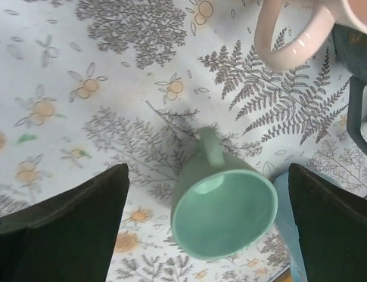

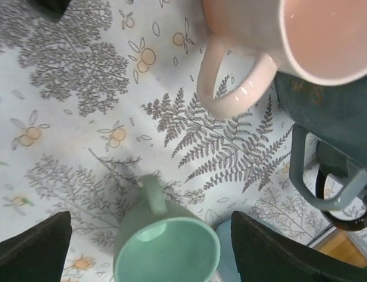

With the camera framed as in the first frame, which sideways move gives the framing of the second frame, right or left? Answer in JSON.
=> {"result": "right"}
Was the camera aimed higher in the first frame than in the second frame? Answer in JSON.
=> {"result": "no"}
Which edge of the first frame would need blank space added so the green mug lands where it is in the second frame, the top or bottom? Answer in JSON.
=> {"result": "top"}
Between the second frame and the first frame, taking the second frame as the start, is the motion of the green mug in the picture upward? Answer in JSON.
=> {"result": "yes"}
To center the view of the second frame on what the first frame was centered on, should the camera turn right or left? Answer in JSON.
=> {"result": "left"}
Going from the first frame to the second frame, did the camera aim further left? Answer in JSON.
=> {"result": "no"}
